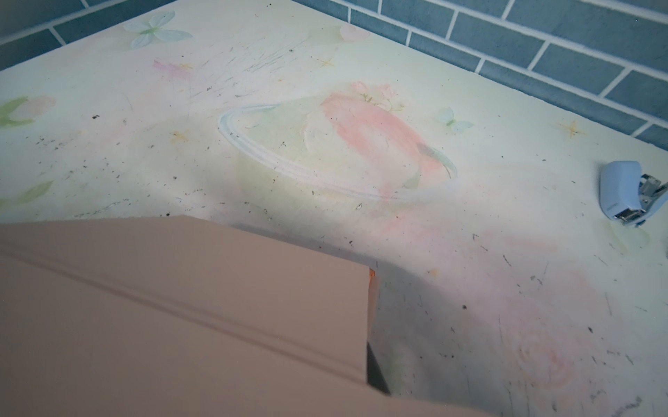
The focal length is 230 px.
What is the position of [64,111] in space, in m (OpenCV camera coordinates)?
(-0.330, -0.121, 0.283)

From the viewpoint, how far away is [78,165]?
0.244 meters

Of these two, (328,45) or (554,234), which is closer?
(554,234)

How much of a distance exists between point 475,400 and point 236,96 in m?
0.378

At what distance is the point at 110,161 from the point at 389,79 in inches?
13.68

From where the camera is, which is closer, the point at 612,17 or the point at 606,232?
the point at 606,232

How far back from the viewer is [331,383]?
0.223 ft

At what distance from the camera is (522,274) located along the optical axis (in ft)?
0.664

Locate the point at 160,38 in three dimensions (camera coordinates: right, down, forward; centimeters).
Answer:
(-28.1, -26.4, 36.9)

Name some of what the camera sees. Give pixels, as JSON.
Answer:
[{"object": "lid", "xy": [181, 307]}]

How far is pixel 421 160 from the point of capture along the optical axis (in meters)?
0.262

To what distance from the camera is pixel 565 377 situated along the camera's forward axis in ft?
0.547

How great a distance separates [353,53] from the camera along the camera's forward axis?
36.3 centimetres

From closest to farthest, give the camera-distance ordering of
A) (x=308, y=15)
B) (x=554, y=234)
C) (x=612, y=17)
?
1. (x=554, y=234)
2. (x=612, y=17)
3. (x=308, y=15)

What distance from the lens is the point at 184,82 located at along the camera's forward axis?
12.43 inches

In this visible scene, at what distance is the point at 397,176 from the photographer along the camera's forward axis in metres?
0.250

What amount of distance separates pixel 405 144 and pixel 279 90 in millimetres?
181

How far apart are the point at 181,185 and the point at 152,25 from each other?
34.1cm
